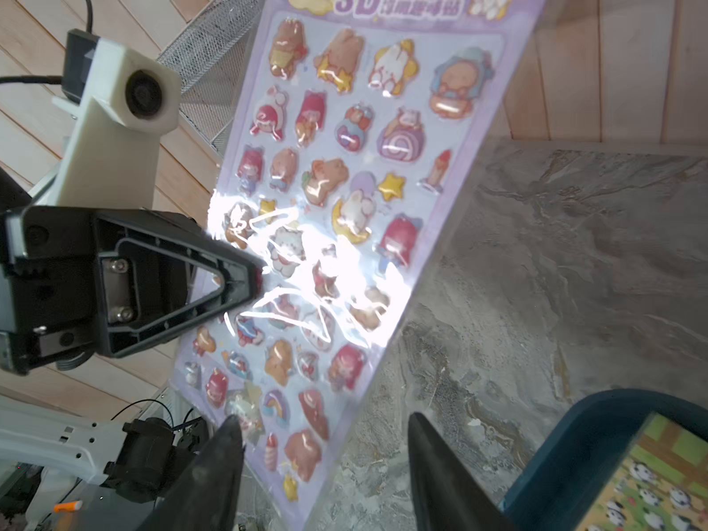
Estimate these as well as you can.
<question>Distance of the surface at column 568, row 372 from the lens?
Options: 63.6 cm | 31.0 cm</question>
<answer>31.0 cm</answer>
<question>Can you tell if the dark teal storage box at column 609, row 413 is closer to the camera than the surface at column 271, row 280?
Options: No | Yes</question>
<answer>No</answer>
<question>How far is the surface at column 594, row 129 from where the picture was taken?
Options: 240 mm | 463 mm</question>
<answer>463 mm</answer>
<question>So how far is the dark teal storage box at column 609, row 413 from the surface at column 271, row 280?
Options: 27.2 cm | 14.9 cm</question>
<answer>27.2 cm</answer>
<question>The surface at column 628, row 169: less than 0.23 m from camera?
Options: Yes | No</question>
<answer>No</answer>
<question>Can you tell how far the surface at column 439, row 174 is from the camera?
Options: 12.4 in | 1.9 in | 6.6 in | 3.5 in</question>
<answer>3.5 in</answer>
